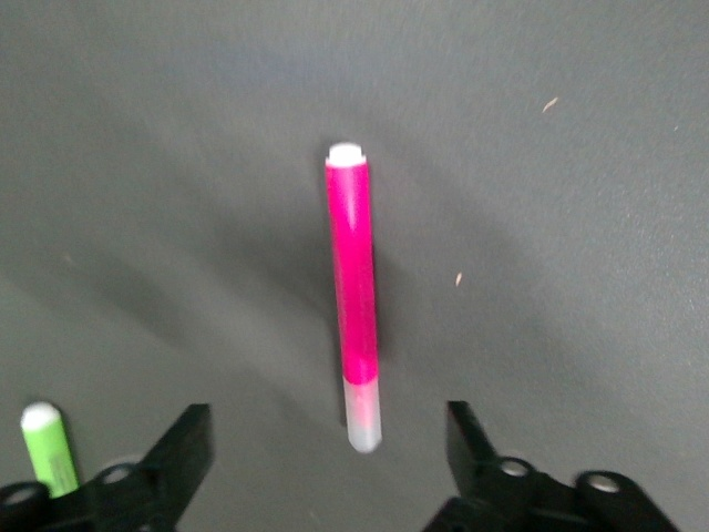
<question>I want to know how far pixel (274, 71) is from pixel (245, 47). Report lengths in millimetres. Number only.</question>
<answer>13</answer>
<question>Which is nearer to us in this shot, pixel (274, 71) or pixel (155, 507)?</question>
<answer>pixel (155, 507)</answer>
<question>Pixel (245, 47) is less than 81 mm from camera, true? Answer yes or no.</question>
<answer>No</answer>
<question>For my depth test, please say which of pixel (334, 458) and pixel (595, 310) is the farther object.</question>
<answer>pixel (334, 458)</answer>
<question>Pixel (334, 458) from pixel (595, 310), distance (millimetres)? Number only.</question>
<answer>137</answer>
